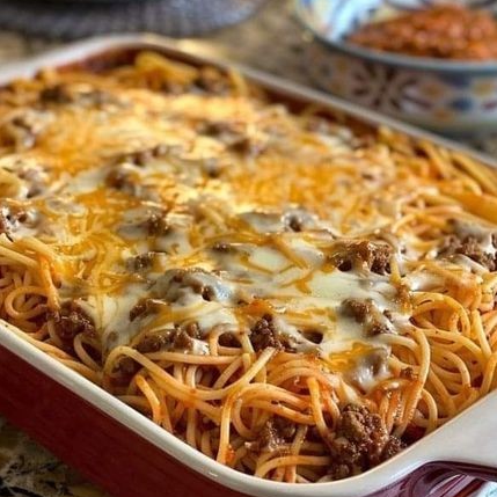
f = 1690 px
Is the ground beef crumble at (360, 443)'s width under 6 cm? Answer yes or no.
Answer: yes
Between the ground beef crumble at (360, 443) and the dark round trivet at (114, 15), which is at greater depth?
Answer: the dark round trivet
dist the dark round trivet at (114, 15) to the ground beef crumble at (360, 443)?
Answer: 23.2 in
